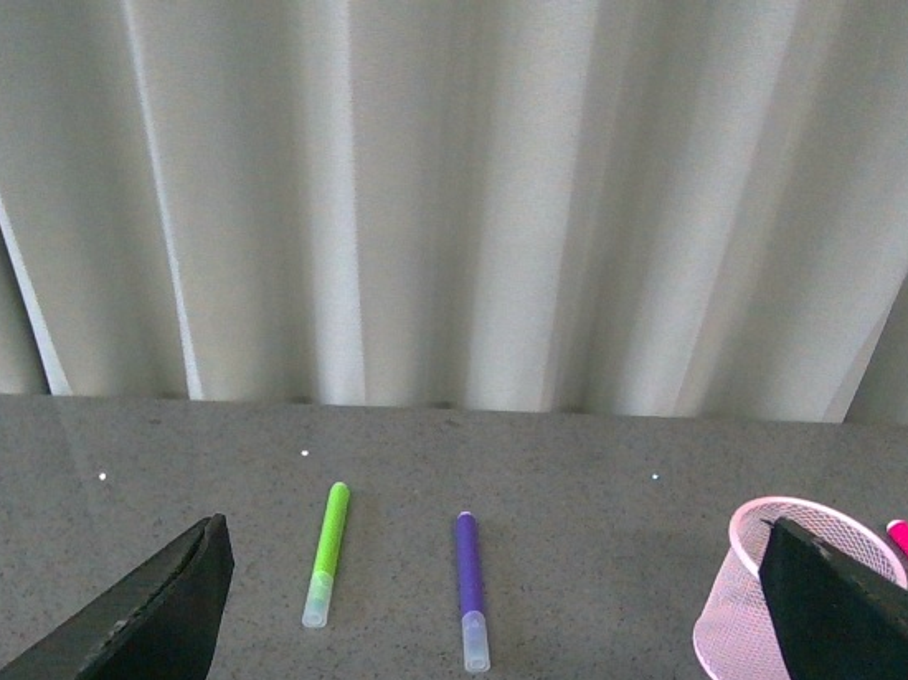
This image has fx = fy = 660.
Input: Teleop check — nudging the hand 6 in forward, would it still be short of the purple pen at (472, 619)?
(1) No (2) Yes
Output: 2
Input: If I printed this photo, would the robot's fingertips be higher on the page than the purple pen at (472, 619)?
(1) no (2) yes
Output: 2
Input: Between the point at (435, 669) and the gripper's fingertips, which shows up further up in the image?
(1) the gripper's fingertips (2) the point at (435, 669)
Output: 1
